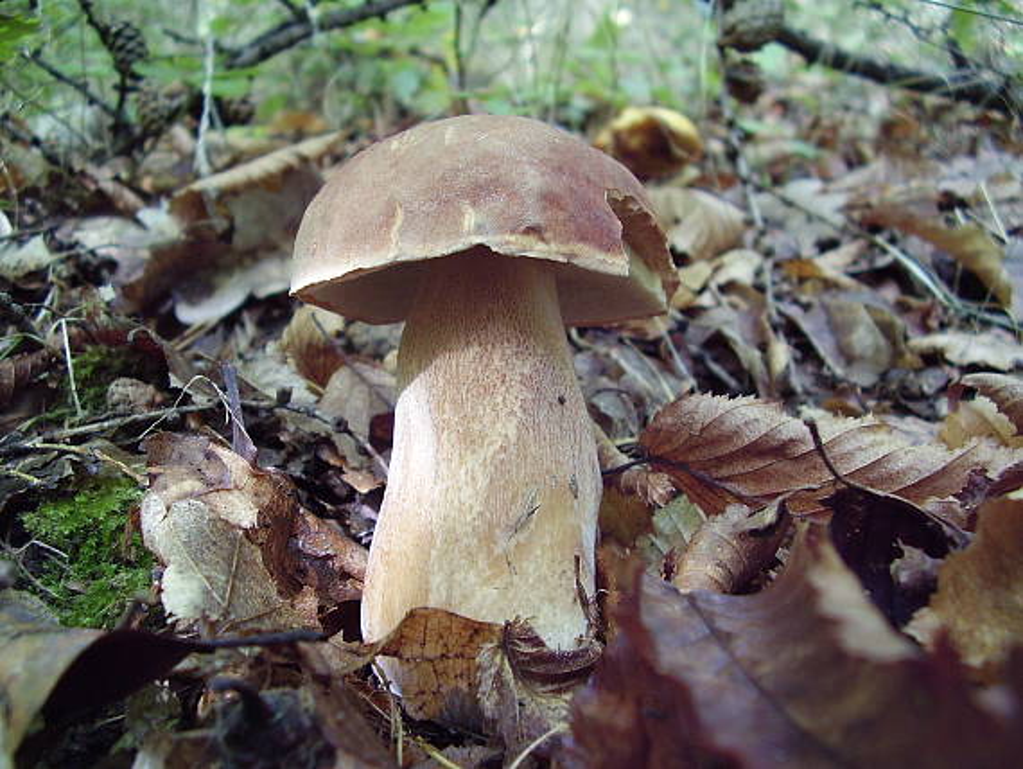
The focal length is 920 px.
In this picture, how far from the camera is the beech leaf located at (788, 455), in metres?
0.241
In this picture, how far from the camera is the brown mushroom cap, in metres?
0.198
In this picture, how far from the camera is the mushroom, in metres?
0.234
In this picture, how far from the camera is the mushroom base, in metres?
0.224
Roughly how far is the mushroom base located at (485, 457) from the brown mushroom cap located at (489, 212) in the actual scene, in metres?
0.060
If you stretched a string from the beech leaf located at (788, 455) straight to the mushroom located at (487, 353), how long would it be, in metres?
0.084
In actual size, not how it looks in the picture, is the beech leaf located at (788, 455) or the mushroom bigger?
mushroom
